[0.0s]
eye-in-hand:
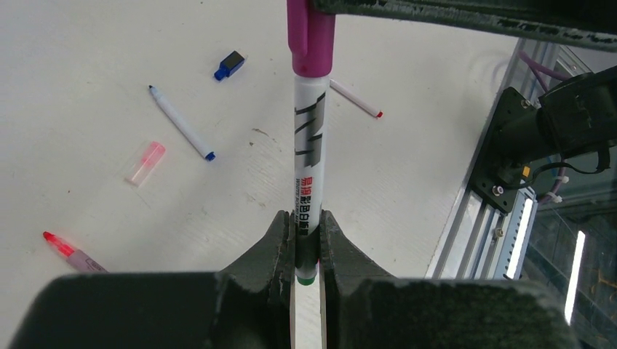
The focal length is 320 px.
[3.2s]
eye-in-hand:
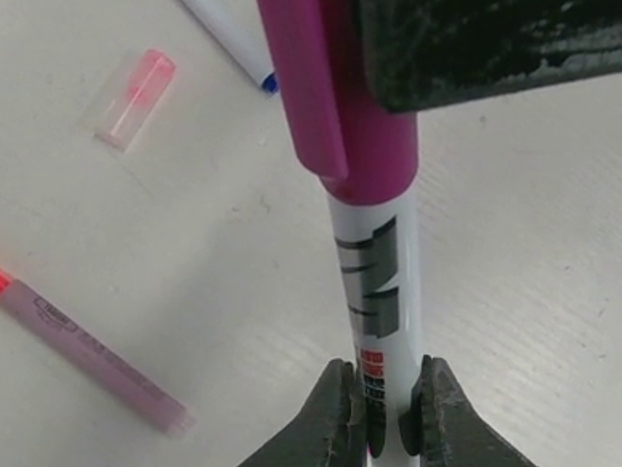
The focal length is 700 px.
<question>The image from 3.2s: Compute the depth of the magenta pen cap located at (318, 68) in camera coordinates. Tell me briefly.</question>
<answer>The depth is 2.5 inches.</answer>
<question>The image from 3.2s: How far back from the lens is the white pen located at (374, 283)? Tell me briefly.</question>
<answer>I'd say 3.7 inches.</answer>
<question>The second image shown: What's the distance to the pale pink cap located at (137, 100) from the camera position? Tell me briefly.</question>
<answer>The pale pink cap located at (137, 100) sits about 11.3 inches away.</answer>
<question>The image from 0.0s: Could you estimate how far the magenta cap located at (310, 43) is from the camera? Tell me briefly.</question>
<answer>I'd say 3.0 inches.</answer>
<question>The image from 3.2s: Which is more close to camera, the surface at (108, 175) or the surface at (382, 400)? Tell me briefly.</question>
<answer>Going with the surface at (382, 400).</answer>
